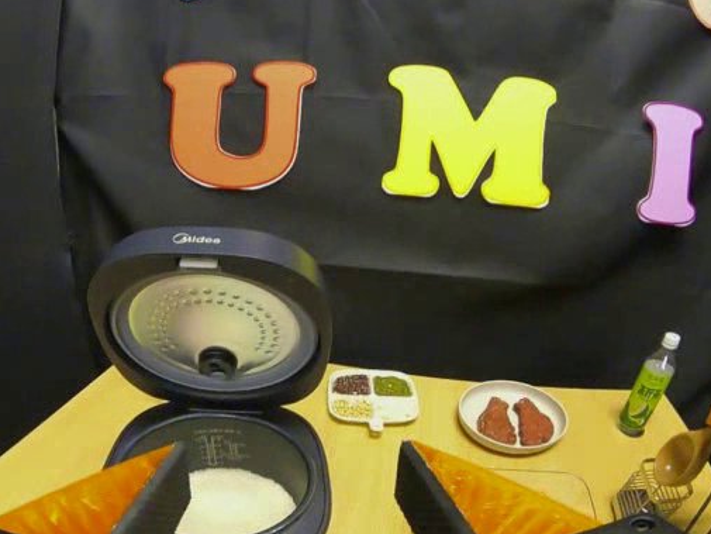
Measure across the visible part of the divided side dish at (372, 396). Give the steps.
True size: about 14.8 cm
Opposite edges: (327, 396), (419, 402)
Apparent size = sqrt((419 - 327)^2 + (402 - 396)^2) = 92 px
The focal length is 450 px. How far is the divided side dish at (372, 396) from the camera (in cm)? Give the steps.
Distance from the camera = focal length * true size / apparent size = 450 * 14.8 / 92 = 72.4 cm
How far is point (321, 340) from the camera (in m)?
0.395
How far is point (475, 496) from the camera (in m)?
0.101
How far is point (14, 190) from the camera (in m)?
0.795
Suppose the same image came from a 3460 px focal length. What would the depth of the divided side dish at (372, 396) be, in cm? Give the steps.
Distance from the camera = focal length * true size / apparent size = 3460 * 14.8 / 92 = 556.6 cm
